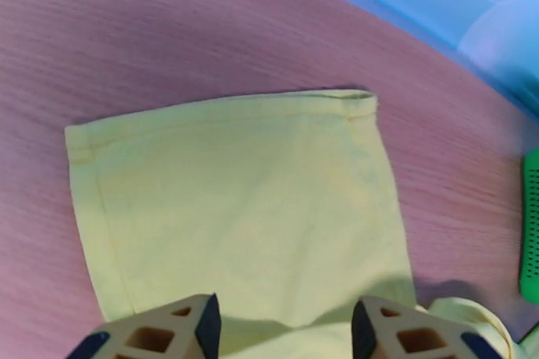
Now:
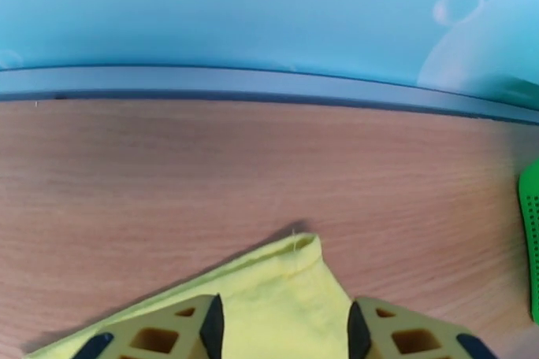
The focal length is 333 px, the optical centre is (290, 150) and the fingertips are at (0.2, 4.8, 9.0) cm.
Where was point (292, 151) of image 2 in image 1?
[367, 41]
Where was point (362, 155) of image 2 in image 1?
[414, 68]
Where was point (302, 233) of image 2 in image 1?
[365, 91]
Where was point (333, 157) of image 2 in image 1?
[394, 58]
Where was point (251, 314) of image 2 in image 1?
[315, 135]
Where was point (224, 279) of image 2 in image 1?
[300, 99]
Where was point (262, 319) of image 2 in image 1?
[323, 144]
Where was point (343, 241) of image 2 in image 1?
[392, 119]
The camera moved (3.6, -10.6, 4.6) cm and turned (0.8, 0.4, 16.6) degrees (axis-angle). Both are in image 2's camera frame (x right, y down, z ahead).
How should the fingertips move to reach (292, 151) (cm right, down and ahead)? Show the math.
In image 1: (367, 41)
Lens distortion: too large to triangulate
Depth by eye ~ 22.7 cm
Right of the camera = (x - centre x) * depth / focal length = (292 - 290) * 22.7 / 333 = 0.1 cm
Down from the camera = (y - centre y) * depth / focal length = (151 - 150) * 22.7 / 333 = 0.1 cm
From the fingertips = (right, down, depth) - fingertips = (0.1, 0.1, 22.7) - (0.2, 4.8, 9.0) = (-0.1, -4.7, 13.7) cm
Between the fingers? no
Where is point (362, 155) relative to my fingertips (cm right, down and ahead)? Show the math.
In image 1: (414, 68)
Lens distortion: too large to triangulate
Depth by eye ~ 24.4 cm
Right of the camera = (x - centre x) * depth / focal length = (362 - 290) * 24.4 / 333 = 5.3 cm
Down from the camera = (y - centre y) * depth / focal length = (155 - 150) * 24.4 / 333 = 0.4 cm
From the fingertips = (right, down, depth) - fingertips = (5.3, 0.4, 24.4) - (0.2, 4.8, 9.0) = (5.1, -4.4, 15.4) cm
Between the fingers? no
